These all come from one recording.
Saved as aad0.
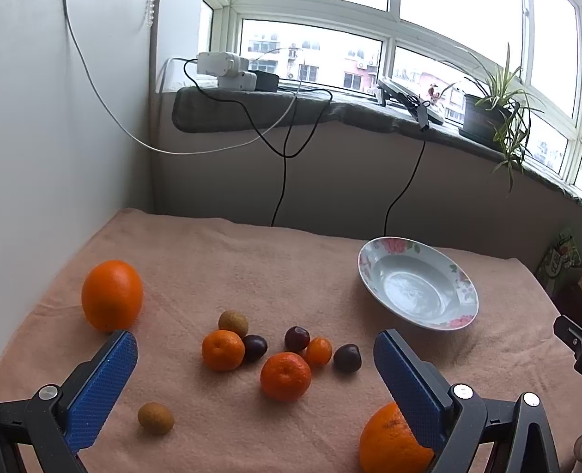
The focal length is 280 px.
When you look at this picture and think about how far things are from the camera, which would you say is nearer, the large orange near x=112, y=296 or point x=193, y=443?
point x=193, y=443

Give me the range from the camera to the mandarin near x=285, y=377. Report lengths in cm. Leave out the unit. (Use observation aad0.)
20.0

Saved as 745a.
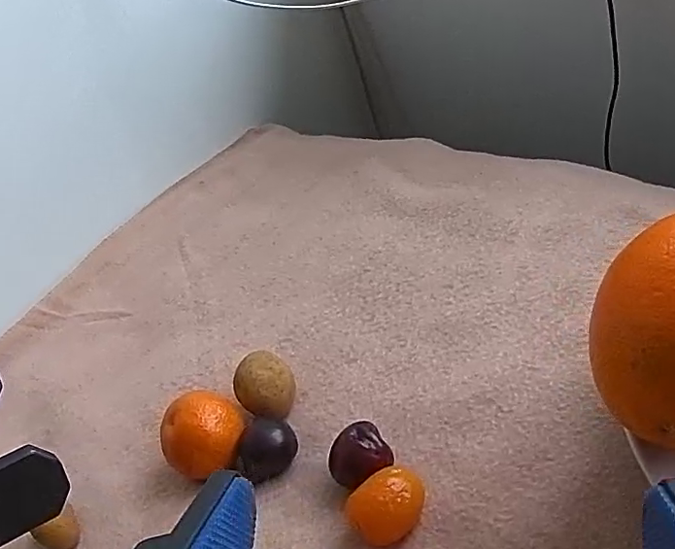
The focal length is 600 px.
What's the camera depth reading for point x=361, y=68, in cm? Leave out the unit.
58.5

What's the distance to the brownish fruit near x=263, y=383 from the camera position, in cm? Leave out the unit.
24.7

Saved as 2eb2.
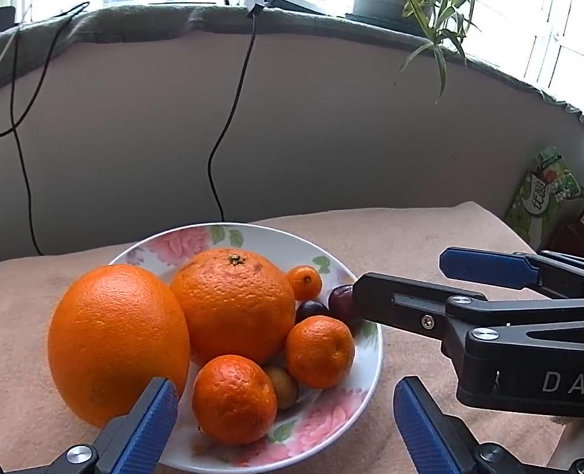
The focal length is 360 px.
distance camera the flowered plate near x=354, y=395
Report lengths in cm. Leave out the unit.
16.5

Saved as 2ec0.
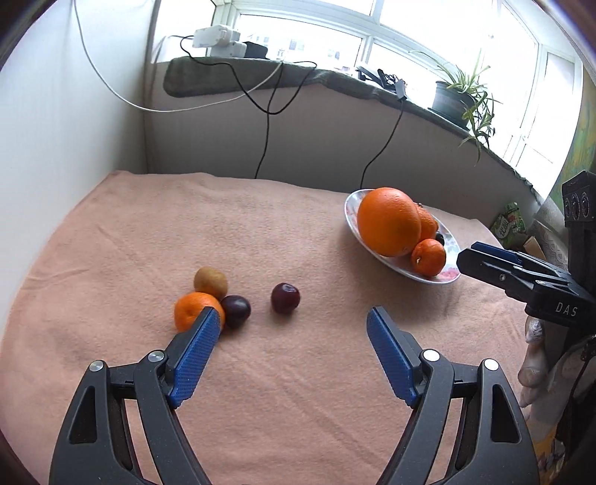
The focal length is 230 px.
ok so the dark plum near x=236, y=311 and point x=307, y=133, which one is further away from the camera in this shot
point x=307, y=133

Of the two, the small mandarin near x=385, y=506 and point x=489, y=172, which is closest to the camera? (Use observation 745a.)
small mandarin near x=385, y=506

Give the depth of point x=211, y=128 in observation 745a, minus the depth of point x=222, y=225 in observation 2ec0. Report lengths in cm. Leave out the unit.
23.3

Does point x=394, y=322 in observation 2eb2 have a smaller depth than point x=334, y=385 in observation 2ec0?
yes

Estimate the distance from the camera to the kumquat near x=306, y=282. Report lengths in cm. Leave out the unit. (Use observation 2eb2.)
21.5

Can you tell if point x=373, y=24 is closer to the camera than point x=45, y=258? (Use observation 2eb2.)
no

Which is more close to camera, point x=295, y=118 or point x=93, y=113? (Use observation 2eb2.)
point x=93, y=113

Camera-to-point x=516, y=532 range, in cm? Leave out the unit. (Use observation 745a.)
17.8

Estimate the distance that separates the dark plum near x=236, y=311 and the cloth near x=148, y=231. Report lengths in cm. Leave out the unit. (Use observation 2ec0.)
14.6

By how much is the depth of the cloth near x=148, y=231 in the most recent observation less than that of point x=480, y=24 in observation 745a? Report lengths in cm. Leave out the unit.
24.0

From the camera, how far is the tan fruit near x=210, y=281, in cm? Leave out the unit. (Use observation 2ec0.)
17.0

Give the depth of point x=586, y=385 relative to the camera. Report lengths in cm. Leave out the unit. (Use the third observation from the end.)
21.0

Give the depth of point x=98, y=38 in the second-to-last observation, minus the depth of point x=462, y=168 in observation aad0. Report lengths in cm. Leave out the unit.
-25.3

